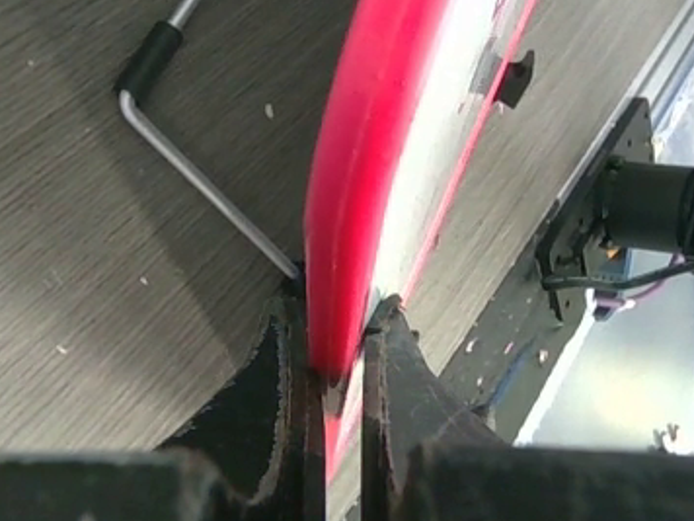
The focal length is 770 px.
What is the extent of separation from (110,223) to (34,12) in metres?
0.066

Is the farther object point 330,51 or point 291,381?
point 330,51

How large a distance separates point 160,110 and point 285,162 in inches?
2.45

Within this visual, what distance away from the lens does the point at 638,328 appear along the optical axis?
0.688 metres

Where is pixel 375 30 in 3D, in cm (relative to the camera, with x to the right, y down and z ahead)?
(0.3, -2.6, 8.4)

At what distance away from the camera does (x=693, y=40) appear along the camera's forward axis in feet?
2.288

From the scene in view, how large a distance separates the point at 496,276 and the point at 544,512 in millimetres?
432

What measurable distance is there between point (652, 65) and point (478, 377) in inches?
13.24

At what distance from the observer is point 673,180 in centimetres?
51.4

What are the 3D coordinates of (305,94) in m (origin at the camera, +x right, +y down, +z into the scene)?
(-0.017, -0.066, 0.301)

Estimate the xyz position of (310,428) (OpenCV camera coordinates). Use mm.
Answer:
(-4, 20, 91)

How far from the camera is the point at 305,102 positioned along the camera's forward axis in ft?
0.989

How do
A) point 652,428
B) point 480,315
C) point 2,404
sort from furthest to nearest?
point 652,428 → point 480,315 → point 2,404

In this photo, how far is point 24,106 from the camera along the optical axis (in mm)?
213

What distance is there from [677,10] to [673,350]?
342 mm

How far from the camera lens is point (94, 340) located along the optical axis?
0.244 meters

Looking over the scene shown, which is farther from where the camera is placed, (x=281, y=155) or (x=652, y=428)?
(x=652, y=428)

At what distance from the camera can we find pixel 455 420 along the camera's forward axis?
0.088 meters

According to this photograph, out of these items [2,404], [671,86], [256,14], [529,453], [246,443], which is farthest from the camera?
[671,86]

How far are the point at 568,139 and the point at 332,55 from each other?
25.6 centimetres

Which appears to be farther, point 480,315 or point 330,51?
point 480,315

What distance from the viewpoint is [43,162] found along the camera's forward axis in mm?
220

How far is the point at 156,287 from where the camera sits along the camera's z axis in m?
0.260
